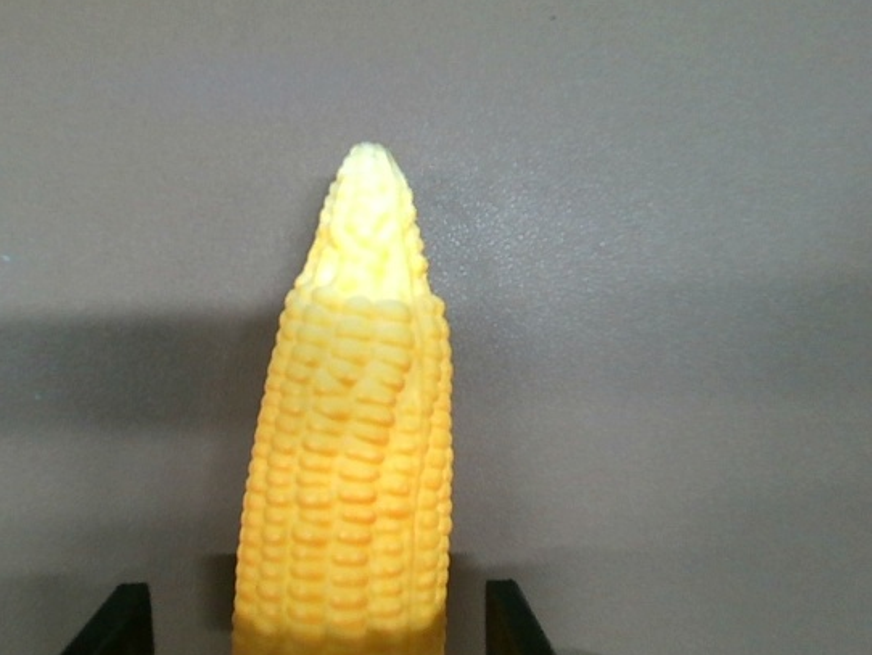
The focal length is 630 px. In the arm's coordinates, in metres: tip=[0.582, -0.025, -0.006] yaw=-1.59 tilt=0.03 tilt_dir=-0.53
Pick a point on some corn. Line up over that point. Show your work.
Corn: pixel (345, 535)
Going straight down, the gripper lands at: (320, 596)
Gap right in the picture ≈ 0.006 m
Gap up in the picture ≈ 0.032 m
Picture right, in the arm's axes = (cos(yaw), sin(yaw)) = (cos(-1.59), sin(-1.59)) = (-0.019, -1.000)
Picture up, in the arm's axes = (-sin(yaw), cos(yaw)) = (1.000, -0.019)
Move = gap right × picture right + gap up × picture up = 0.006 × (-0.019, -1.000) + 0.032 × (1.000, -0.019) = (0.032, -0.007) m
Target = tip + move = (0.582, -0.025) + (0.032, -0.007) = (0.614, -0.032) m
Distance to move = √(0.032² + (-0.007)²) = 0.033 m
Lined up before moving (within 0.02 m)? 0.033 ≥ 0.02, so no
